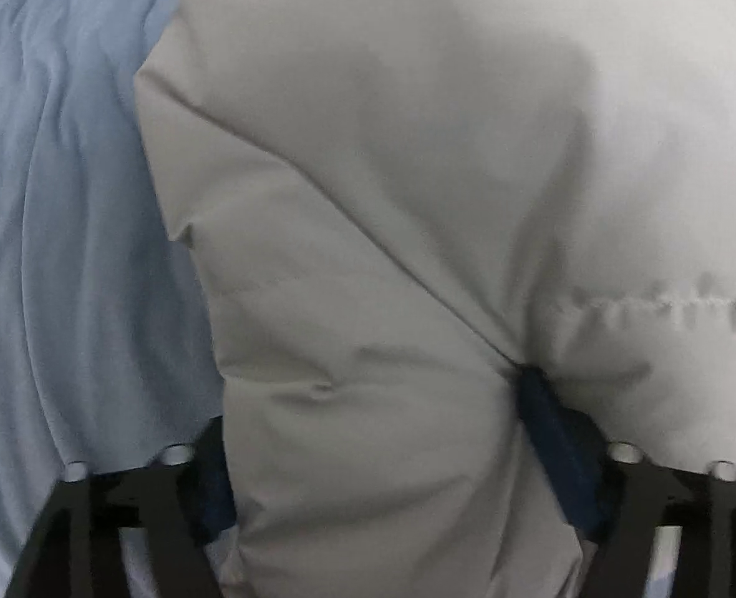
The surface at column 409, row 308 lies at roughly 89 mm from the camera.
In this image, the depth of the surface at column 269, row 442 is roughly 82 mm.
In terms of distance to the camera, between the surface at column 511, row 540 and the surface at column 145, row 238 the larger belongs to the surface at column 145, row 238.
